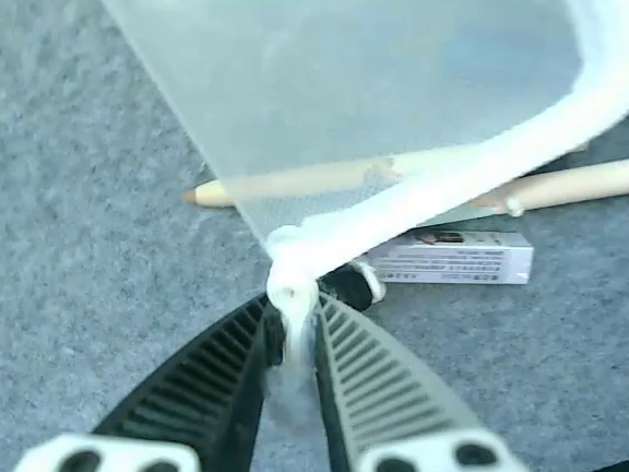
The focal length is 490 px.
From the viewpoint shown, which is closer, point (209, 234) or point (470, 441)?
point (470, 441)

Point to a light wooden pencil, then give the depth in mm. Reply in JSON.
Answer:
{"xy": [598, 183], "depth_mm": 171}

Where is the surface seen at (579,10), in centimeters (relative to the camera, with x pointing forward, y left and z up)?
(15.8, -8.4, 7.2)

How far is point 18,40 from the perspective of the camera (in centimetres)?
17.6

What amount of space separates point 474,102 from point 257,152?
8.0 centimetres

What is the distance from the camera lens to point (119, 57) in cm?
17.6

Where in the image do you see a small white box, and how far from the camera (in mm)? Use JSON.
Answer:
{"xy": [451, 257], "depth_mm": 184}

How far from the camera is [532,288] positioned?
0.661 ft

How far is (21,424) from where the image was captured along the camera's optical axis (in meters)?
0.249

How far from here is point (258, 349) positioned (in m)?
0.112

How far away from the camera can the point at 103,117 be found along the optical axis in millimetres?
185

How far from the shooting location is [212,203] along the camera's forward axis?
0.625ft

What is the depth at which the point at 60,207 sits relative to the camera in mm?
201

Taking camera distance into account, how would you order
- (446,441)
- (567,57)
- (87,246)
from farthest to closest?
1. (87,246)
2. (567,57)
3. (446,441)

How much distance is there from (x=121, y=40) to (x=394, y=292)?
14.2 centimetres

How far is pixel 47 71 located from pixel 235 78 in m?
0.070

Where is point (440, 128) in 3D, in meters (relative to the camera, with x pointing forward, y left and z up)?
(0.178, -0.045, 0.039)

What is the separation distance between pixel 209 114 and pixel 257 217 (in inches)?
1.72

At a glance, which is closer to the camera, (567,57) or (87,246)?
(567,57)
